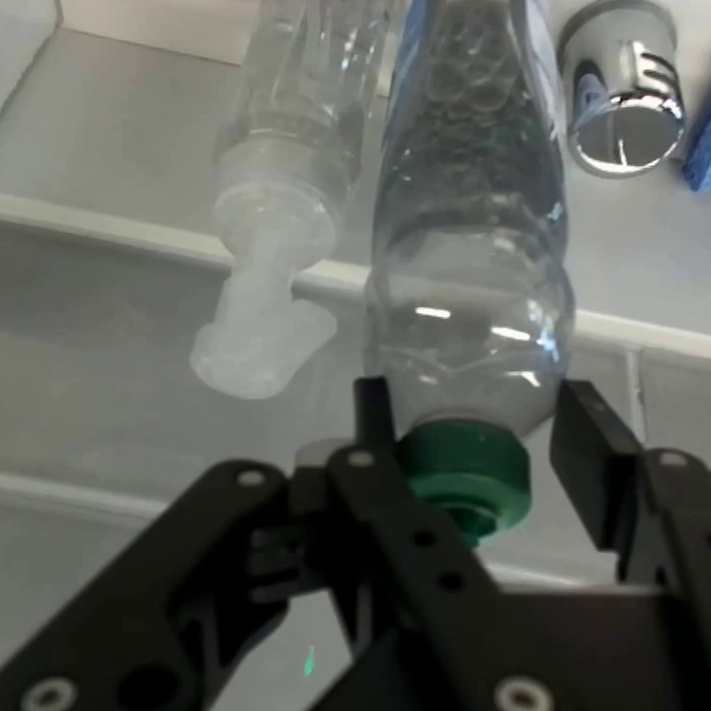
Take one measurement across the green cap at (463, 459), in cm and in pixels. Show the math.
Real size ≈ 2.6 cm
Edges: (442, 420), (501, 530)
Apparent size = sqrt((501 - 442)^2 + (530 - 420)^2) = 125 px
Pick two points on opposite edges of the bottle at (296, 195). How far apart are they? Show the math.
Real size ≈ 3.9 cm
Edges: (214, 182), (345, 204)
Apparent size = sqrt((345 - 214)^2 + (204 - 182)^2) = 133 px
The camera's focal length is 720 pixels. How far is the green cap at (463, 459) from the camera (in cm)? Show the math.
Depth = focal length * real size / apparent size = 720 * 2.6 / 125 = 15.0 cm
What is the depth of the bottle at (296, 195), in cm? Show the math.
Depth = focal length * real size / apparent size = 720 * 3.9 / 133 = 21.1 cm
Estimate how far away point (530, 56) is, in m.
0.194
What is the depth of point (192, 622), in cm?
9.3
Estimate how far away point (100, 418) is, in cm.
24.4
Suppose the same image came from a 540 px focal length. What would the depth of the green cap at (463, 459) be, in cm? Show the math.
Depth = focal length * real size / apparent size = 540 * 2.6 / 125 = 11.2 cm
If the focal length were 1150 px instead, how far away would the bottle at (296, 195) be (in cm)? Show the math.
Depth = focal length * real size / apparent size = 1150 * 3.9 / 133 = 33.7 cm
